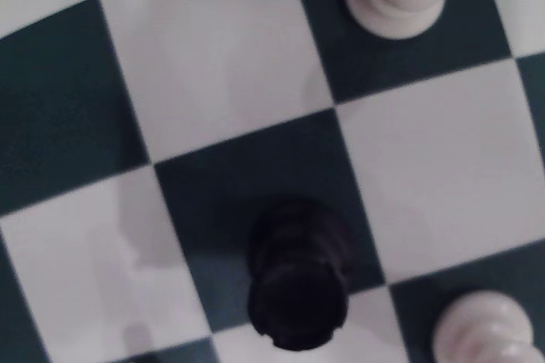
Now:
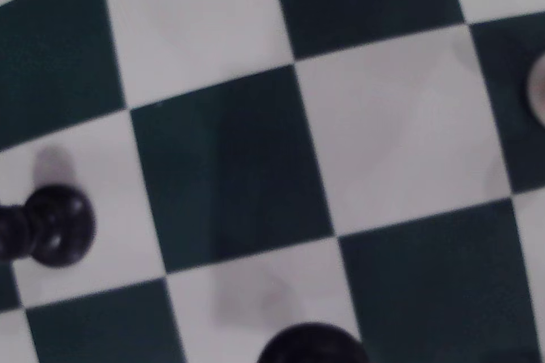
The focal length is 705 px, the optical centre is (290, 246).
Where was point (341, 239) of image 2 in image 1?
[157, 166]
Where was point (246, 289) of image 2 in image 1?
[72, 225]
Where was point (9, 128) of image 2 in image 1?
out of view
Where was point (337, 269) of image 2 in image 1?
[156, 196]
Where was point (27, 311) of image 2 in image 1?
out of view
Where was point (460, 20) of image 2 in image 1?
out of view
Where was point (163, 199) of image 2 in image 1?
out of view
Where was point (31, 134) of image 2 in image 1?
out of view
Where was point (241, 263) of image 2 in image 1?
[64, 199]
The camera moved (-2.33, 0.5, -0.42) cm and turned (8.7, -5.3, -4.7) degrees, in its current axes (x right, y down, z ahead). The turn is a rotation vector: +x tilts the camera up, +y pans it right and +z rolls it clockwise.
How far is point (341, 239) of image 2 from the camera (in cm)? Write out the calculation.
Match in image 1: (157, 166)
Lens distortion: small
Corrected for the turn = (157, 166) rotated by (-8.7, 5.3, 4.7) degrees = (227, 266)
Disparity in x = 227 - 341 = -114 px
Pixels from centre = 227 - 290 = -63 px
Depth = (focal length * move right - pixels from centre * move ahead) / disparity = (705 * (-2.33) - (-63) * (-0.42)) / (-114) = (-1642.65 - 26.46) / (-114) = -1669.11 / (-114) = 14.6 cm
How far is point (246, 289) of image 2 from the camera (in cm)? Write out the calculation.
Match in image 1: (72, 225)
Lens distortion: too large to triangulate
Depth ~ 14.7 cm
